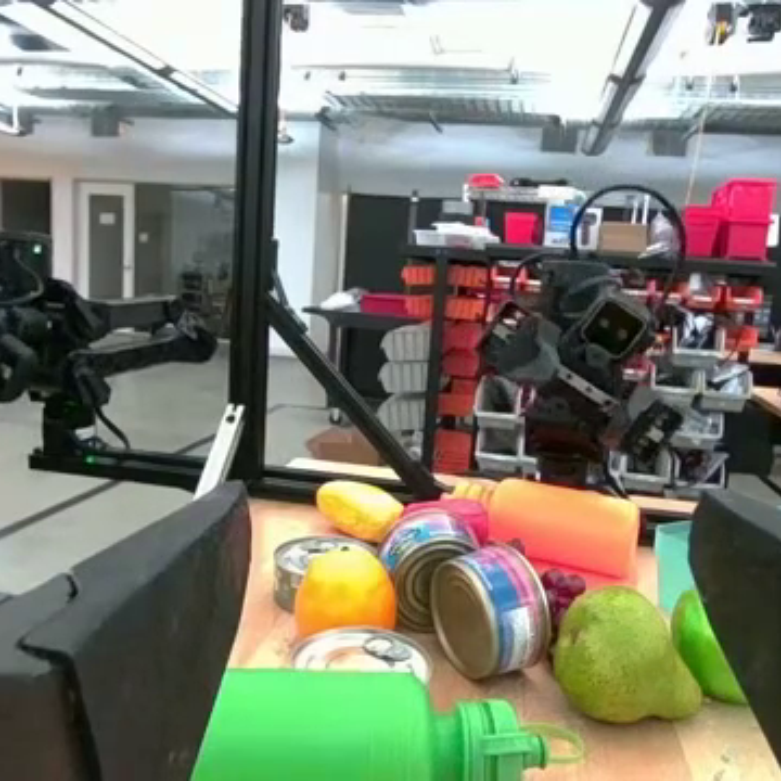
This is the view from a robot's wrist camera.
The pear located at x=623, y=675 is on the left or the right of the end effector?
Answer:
Confirmed: right.
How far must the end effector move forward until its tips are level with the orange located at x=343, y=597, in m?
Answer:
Estimated 0.293m.
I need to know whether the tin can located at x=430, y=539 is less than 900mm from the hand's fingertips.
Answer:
Yep
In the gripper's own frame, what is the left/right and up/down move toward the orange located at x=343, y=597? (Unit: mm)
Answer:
Move the gripper 47mm left and 236mm down.
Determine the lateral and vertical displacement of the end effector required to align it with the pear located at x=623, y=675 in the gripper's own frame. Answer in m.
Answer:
It's 0.122m right and 0.243m down in the gripper's frame.
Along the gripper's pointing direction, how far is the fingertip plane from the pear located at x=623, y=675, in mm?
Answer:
Approximately 229mm.
